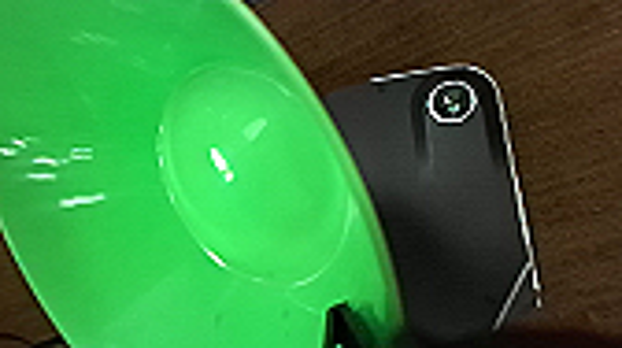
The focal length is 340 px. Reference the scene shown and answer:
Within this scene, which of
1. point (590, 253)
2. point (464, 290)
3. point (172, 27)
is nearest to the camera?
point (172, 27)

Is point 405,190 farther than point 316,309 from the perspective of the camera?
Yes

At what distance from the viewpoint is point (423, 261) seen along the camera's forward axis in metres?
0.413

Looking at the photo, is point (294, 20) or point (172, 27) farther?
point (294, 20)

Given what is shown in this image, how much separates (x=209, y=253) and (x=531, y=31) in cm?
69.9

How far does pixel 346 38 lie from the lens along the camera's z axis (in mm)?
743

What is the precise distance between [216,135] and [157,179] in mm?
47

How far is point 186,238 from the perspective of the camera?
0.199 metres

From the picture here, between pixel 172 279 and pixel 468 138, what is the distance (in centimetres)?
37.0

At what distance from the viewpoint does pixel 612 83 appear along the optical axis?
53.6 cm

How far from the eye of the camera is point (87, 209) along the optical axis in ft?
0.629

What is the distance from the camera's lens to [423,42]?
67.6cm

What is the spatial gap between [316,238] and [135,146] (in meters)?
0.119

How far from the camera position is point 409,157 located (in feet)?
1.436

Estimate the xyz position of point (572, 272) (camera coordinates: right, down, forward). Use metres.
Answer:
(0.472, 0.178, 0.602)

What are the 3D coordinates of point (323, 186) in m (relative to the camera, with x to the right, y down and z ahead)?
(0.007, 0.006, 0.161)

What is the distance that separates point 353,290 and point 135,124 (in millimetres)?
153

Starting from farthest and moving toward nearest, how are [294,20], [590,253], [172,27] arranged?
[294,20], [590,253], [172,27]

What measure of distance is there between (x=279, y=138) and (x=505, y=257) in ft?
1.119

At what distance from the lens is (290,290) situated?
7.21 inches

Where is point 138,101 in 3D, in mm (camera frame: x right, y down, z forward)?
(-97, -41, 190)

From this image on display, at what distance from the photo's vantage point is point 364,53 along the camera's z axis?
0.729 m

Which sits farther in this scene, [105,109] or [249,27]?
[105,109]
